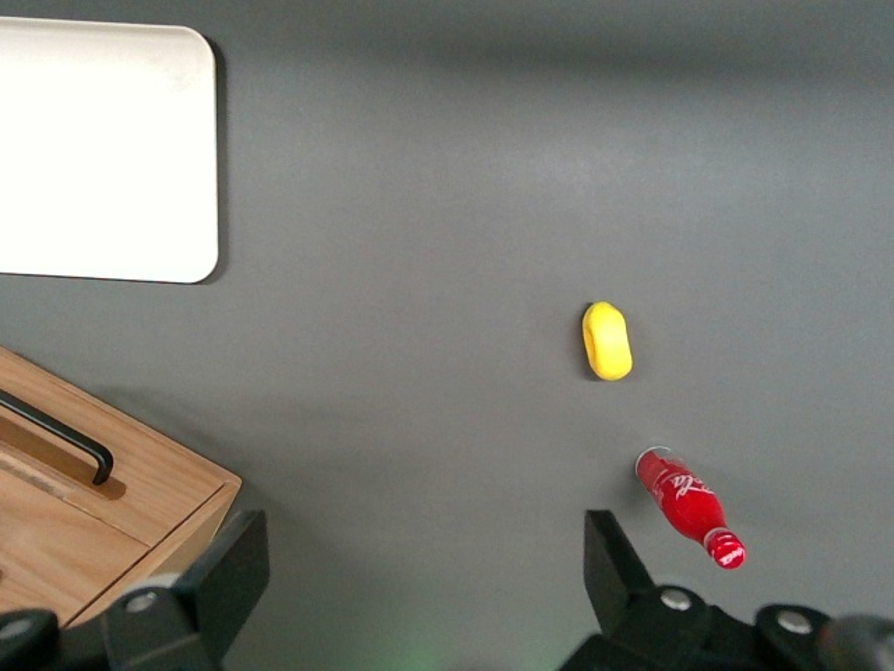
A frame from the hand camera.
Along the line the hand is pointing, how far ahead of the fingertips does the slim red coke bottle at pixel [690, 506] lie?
334 mm.
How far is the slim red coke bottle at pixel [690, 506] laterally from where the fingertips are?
Right: 231 mm.
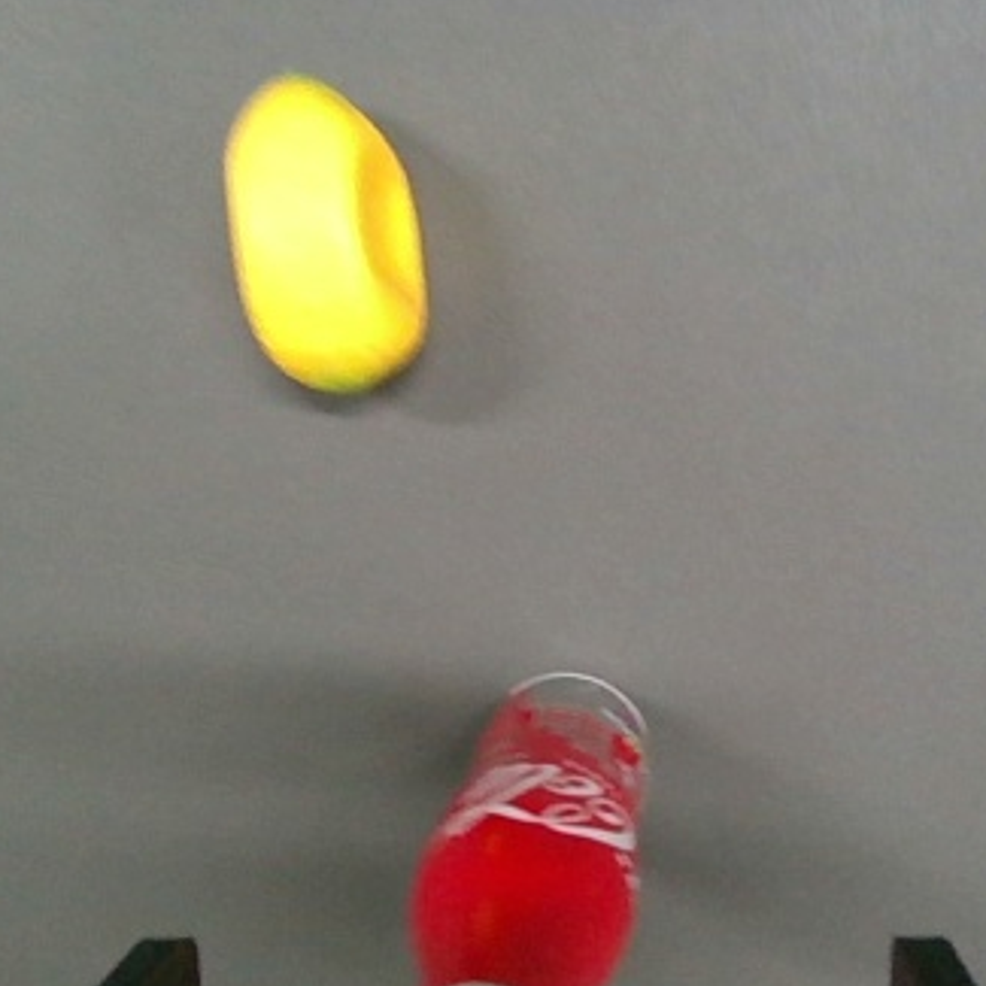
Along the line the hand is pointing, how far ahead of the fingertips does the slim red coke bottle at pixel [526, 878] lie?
85 mm.
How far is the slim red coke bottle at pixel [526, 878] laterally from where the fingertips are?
Left: 7 mm.
